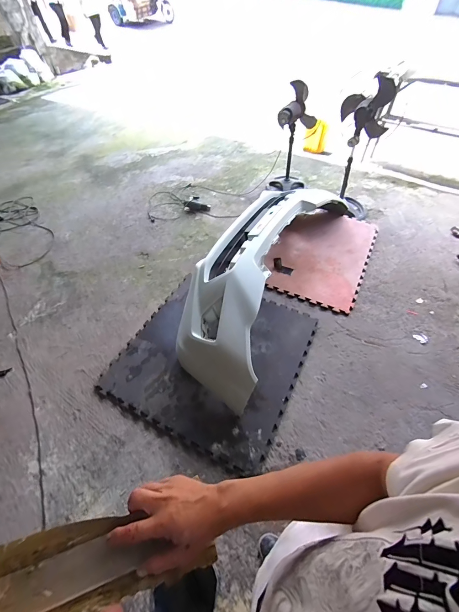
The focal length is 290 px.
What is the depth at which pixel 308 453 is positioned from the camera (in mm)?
1399

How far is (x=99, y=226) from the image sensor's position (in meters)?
2.55

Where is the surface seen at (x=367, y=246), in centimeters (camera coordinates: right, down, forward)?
(108.3, -46.8, 224.6)

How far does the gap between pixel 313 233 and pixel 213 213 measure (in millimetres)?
928

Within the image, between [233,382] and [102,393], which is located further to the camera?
[102,393]

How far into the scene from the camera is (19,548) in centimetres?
40.3

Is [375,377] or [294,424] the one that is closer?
[294,424]

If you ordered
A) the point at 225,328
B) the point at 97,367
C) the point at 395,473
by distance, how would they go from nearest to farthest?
the point at 395,473 < the point at 225,328 < the point at 97,367

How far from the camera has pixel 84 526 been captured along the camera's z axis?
431 millimetres

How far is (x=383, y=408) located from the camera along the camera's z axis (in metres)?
1.52

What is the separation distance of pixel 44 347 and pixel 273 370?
139.1cm

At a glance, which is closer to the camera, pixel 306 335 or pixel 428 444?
pixel 428 444

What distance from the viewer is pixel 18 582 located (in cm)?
38.8

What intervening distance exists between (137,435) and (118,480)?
195 mm

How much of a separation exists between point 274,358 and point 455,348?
3.554 feet

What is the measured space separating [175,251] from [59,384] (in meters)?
1.21

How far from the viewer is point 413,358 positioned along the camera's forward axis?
1704 mm

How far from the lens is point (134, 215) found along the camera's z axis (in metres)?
2.63

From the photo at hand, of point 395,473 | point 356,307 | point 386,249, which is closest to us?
point 395,473

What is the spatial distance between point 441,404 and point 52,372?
84.01 inches

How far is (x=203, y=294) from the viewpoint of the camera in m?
1.55

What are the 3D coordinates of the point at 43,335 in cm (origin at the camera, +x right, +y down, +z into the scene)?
(-118.4, 18.2, 188.5)

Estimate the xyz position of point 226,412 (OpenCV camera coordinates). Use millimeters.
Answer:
(-15, 541, 1516)
